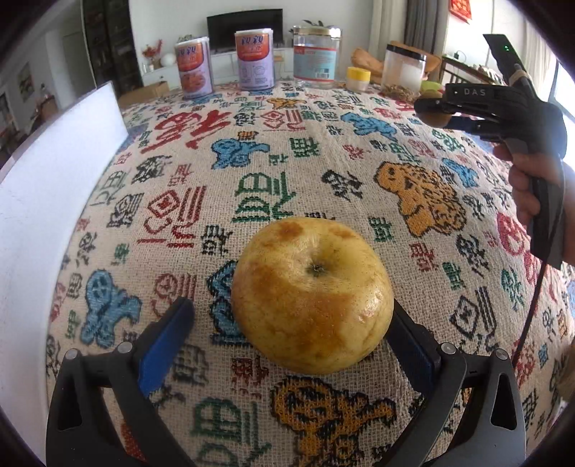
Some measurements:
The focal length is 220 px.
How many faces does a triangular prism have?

A triangular prism has five faces: two triangles and three four-sided ones.

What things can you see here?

There is a round orange-brown fruit, a patterned cloth, some cans and jars, a black gripper, and another black tool held in a hand.

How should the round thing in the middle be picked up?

Gently, around its sides, without squeezing hard.

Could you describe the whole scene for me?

A table is covered with a busy patterned cloth in blue, red, black and tan, and a round fruit sits between two dark gripper fingers. Cans and jars stand along the far side, and a hand at the right holds a black tool. A plain white surface rises along the left edge.

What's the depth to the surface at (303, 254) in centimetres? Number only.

7.7

